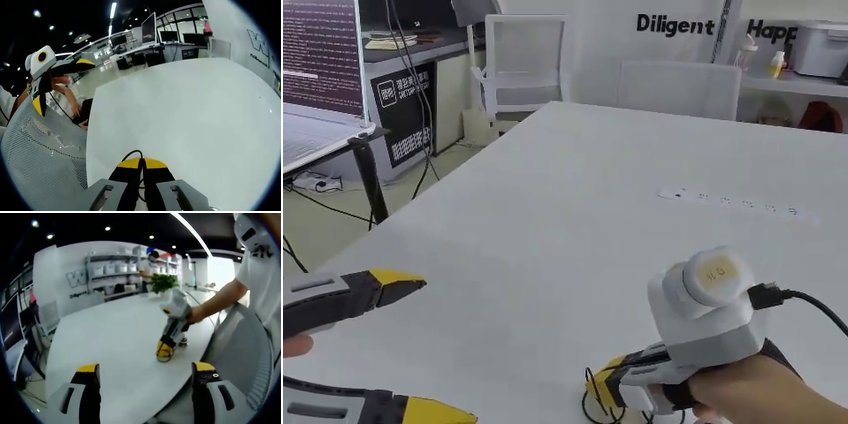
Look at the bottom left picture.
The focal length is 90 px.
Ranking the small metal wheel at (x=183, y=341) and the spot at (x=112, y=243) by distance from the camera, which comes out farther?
The spot at (x=112, y=243).
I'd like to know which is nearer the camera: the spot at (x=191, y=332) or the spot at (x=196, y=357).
The spot at (x=196, y=357).
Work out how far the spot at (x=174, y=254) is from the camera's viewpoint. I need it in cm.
362.0 cm.
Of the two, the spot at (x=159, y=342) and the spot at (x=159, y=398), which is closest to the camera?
The spot at (x=159, y=398).
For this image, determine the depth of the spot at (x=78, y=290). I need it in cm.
199.8 cm.
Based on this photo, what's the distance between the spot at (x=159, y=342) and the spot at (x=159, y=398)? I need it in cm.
16.8 cm.
